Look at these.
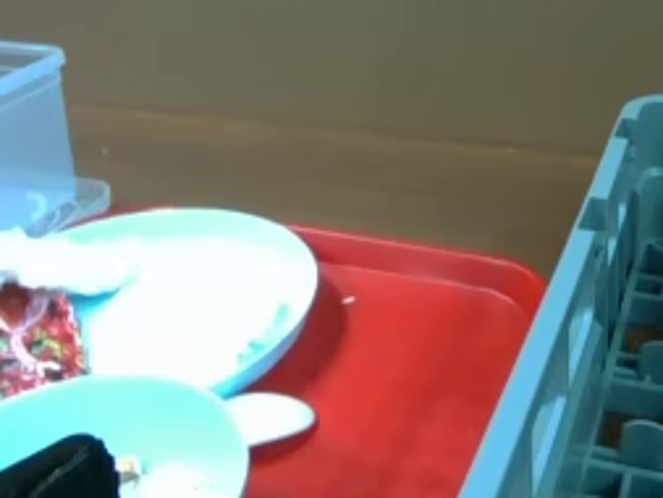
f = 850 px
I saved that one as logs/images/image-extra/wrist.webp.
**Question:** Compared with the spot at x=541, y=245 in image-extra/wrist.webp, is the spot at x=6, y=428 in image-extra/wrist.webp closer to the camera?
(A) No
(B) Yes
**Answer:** B

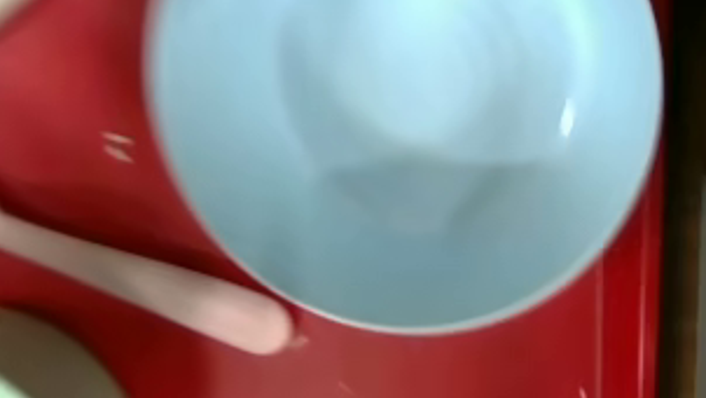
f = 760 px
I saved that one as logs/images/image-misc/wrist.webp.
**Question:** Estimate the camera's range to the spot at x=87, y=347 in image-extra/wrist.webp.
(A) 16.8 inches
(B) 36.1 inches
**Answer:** A

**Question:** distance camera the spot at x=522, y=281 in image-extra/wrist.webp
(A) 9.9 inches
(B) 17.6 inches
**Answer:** B

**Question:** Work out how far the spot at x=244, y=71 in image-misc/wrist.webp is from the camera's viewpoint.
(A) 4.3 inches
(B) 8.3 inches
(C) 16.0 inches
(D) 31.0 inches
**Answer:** B

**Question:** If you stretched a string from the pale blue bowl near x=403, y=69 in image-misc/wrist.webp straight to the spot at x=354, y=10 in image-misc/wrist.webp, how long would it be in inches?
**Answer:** 0.8 inches

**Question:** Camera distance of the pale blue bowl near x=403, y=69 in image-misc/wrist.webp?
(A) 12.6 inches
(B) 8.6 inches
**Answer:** B

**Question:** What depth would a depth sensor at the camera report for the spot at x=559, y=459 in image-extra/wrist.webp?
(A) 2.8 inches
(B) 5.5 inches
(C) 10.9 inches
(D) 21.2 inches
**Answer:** C

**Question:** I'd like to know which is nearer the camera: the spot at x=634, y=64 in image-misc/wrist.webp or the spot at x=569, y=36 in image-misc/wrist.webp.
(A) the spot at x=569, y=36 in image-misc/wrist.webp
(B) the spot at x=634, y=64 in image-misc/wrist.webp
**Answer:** B

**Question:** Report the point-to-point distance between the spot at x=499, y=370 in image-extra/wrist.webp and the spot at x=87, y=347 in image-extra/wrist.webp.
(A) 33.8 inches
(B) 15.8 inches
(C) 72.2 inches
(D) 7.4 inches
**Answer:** D

